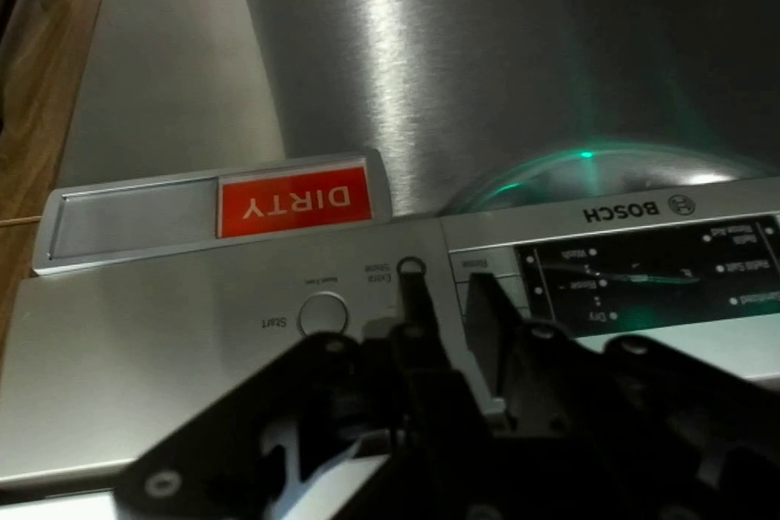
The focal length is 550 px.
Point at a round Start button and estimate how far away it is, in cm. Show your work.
Pixel: (322, 313)
Edges: (297, 316), (348, 311)
Apparent size = sqrt((348 - 297)^2 + (316 - 311)^2) = 51 px
Physical size ≈ 2.2 cm
Depth = focal length * physical size / apparent size = 550 * 2.2 / 51 = 23.7 cm
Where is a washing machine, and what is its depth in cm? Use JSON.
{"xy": [344, 73], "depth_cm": 33.7}
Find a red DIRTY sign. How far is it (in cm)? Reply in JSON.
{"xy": [295, 203], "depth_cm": 27.7}
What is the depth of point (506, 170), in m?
0.285
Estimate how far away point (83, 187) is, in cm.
29.0
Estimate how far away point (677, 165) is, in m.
0.280
